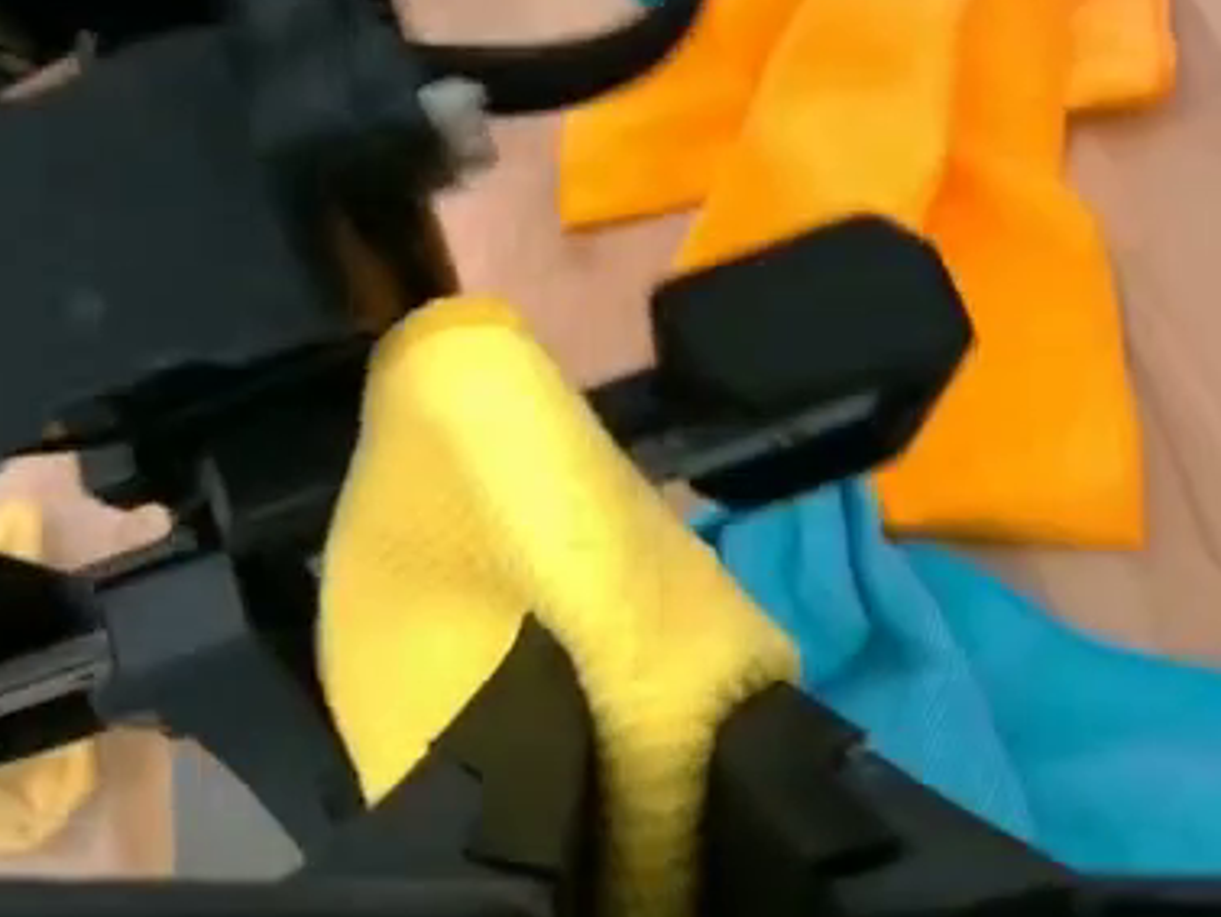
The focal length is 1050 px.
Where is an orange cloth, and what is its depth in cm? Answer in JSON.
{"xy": [885, 66], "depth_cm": 36.4}
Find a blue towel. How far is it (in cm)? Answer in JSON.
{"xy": [1167, 766], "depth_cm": 29.0}
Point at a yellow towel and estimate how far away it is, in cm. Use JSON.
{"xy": [477, 555], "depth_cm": 10.7}
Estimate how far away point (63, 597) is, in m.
0.180
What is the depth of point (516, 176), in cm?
49.3
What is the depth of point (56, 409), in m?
0.120
